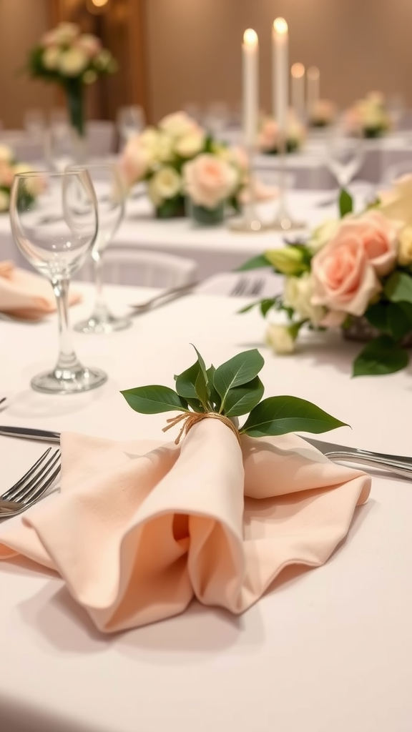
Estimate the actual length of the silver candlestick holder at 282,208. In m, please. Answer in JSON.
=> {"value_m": 0.23}
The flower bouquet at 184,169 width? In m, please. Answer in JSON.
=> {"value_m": 0.29}
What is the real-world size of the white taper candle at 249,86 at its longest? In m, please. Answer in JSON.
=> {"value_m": 0.26}
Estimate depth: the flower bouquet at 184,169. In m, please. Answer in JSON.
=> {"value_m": 2.88}
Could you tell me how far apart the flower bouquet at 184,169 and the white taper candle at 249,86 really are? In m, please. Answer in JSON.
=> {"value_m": 0.29}
